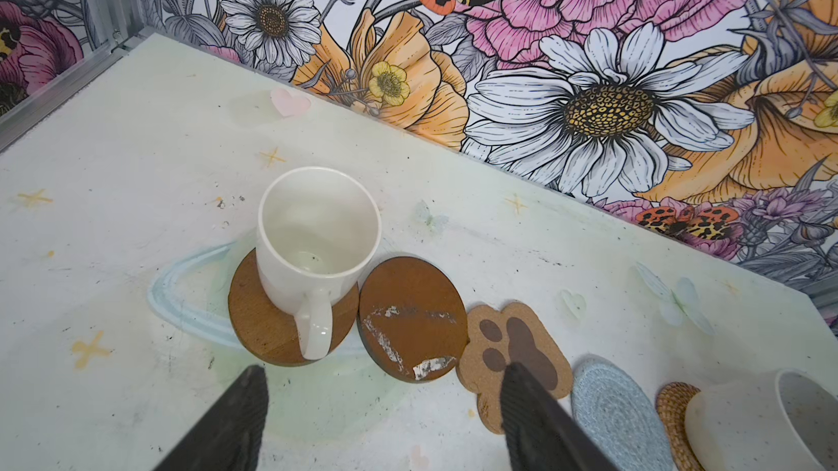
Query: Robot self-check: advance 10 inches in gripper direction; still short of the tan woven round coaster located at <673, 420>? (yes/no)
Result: No
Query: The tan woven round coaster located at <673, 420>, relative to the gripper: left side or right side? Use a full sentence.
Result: The tan woven round coaster located at <673, 420> lies to the gripper's right.
